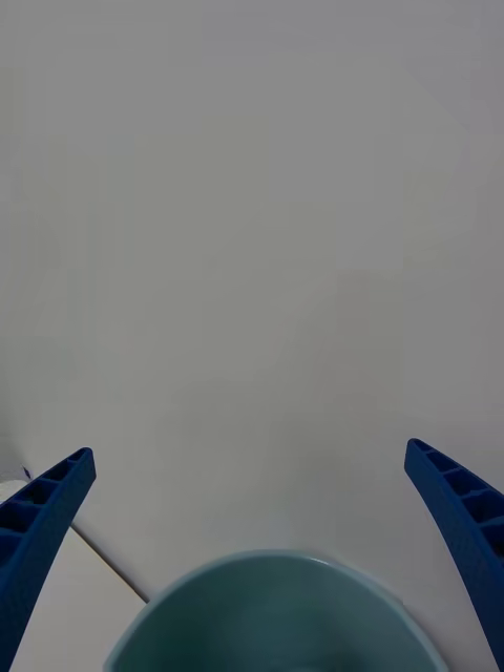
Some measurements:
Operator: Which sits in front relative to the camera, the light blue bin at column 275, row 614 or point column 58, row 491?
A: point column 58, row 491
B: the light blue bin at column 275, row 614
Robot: A
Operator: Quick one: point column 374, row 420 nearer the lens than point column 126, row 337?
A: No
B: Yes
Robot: B
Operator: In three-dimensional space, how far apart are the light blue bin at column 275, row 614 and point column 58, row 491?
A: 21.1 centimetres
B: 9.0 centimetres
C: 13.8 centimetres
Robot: A
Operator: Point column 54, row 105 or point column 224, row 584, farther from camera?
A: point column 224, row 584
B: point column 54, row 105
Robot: B
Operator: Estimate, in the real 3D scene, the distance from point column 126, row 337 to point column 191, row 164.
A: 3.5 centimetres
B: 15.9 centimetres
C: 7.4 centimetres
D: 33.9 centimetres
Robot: B
